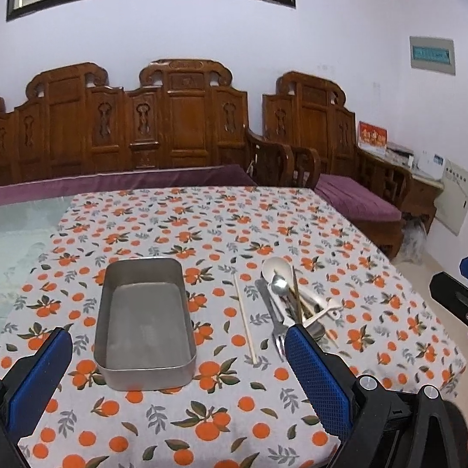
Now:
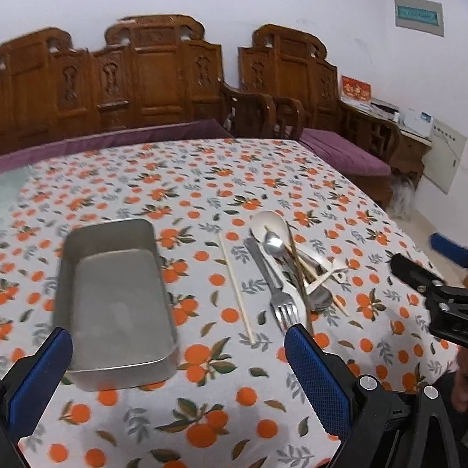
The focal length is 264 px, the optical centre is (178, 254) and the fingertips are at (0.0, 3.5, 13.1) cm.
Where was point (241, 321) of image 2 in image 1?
[246, 346]
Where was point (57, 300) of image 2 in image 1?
[96, 319]
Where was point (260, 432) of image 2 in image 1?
[255, 433]
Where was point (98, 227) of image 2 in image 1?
[134, 262]
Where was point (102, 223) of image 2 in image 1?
[138, 259]
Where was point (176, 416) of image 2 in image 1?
[188, 415]
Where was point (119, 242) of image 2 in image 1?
[151, 276]
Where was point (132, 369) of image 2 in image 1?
[153, 373]
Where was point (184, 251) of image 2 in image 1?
[204, 287]
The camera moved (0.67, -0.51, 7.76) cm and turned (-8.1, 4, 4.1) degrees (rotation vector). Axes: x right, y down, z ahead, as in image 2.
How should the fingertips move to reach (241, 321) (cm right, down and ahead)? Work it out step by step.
Same point in image 1: (246, 346)
Lens distortion: too large to triangulate
Estimated depth ≈ 29.5 cm
Right of the camera ≈ 7.3 cm
Down from the camera ≈ 7.9 cm
Offset = (right, down, depth) − fingertips = (7.3, 7.9, 29.5) − (0.0, 3.5, 13.1) = (7.3, 4.4, 16.4) cm
Between the fingers? no
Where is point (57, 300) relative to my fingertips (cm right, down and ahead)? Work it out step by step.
Same point in image 1: (96, 319)
Lens distortion: too large to triangulate
Estimated depth ≈ 25.9 cm
Right of the camera ≈ -13.0 cm
Down from the camera ≈ 5.0 cm
Offset = (right, down, depth) − fingertips = (-13.0, 5.0, 25.9) − (0.0, 3.5, 13.1) = (-13.0, 1.5, 12.8) cm
Between the fingers? no
